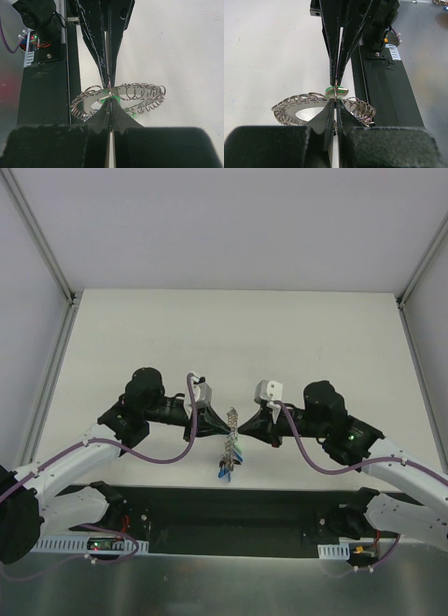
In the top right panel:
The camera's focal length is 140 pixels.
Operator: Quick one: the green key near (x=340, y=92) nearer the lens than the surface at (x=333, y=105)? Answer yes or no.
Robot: no
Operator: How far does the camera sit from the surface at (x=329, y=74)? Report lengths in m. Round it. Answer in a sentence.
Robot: The surface at (x=329, y=74) has a depth from the camera of 0.39 m.
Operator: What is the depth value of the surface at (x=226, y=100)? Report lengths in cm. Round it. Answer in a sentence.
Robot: Seen from the camera, the surface at (x=226, y=100) lies at a depth of 32 cm.
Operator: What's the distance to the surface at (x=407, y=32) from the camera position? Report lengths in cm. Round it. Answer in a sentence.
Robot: The distance between the lens and the surface at (x=407, y=32) is 52 cm.
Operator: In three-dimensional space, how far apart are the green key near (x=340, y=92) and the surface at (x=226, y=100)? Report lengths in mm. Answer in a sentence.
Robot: The surface at (x=226, y=100) lies at a distance from the green key near (x=340, y=92) of about 312 mm.
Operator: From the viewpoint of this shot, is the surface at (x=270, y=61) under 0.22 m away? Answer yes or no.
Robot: no
